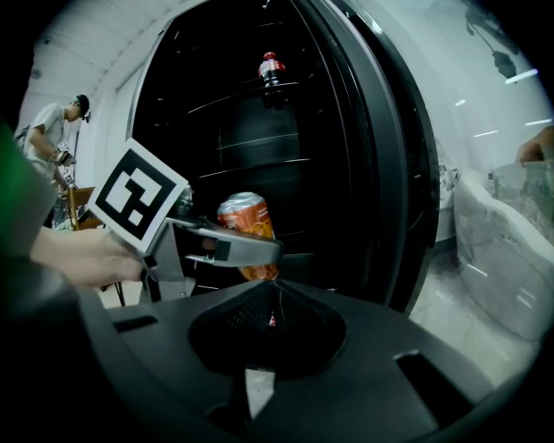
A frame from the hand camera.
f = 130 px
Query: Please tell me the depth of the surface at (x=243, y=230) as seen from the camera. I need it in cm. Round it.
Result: Approximately 14 centimeters.
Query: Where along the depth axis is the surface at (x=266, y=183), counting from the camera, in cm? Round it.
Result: About 41 centimeters.
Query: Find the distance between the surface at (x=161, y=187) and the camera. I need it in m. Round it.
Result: About 0.07 meters.
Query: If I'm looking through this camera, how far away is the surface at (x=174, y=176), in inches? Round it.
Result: Estimated at 3 inches.
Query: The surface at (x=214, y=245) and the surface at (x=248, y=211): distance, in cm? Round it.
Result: It comes to 5 centimeters.
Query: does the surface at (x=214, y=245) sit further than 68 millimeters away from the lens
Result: yep
